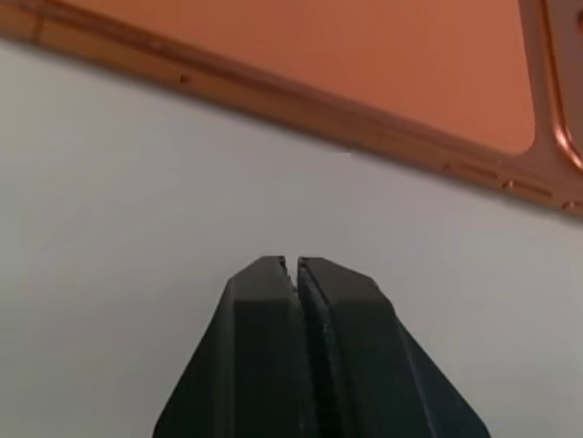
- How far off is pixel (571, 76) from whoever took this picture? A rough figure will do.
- 0.17 metres
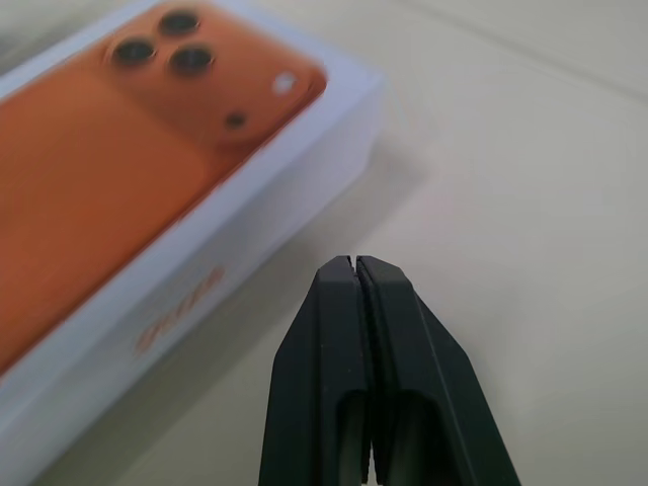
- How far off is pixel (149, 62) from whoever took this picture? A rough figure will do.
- 0.14 metres
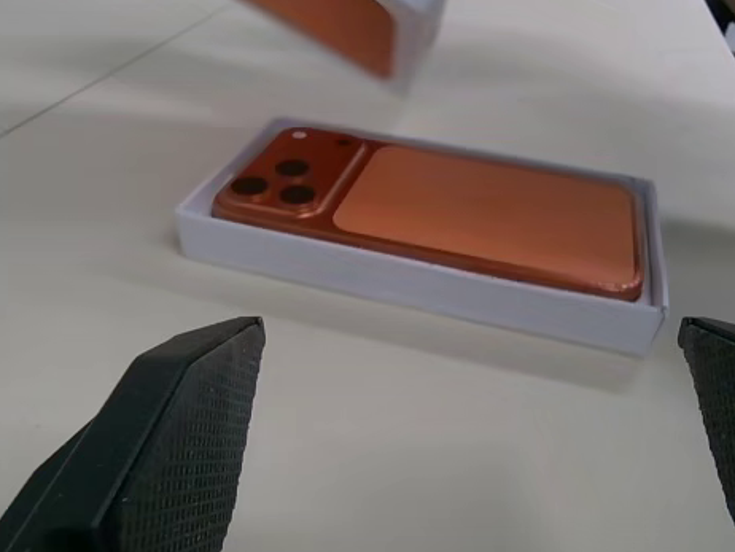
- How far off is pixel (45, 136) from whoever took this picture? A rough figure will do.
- 0.31 metres
